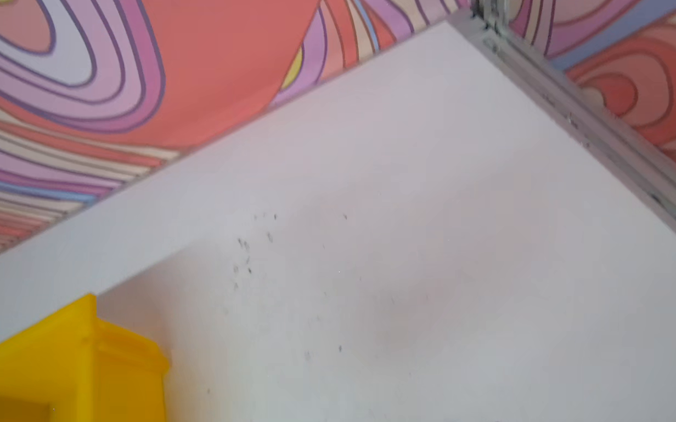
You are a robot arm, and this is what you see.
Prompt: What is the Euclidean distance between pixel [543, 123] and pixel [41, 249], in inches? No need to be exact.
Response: Around 22in.

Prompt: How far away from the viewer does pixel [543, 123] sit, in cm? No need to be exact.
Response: Around 32cm.

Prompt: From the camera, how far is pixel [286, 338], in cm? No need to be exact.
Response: Around 29cm.

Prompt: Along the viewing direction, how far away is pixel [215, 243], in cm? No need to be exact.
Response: Around 37cm.

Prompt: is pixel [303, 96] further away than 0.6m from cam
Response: No.

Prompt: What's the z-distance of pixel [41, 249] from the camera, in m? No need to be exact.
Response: Around 0.45m.

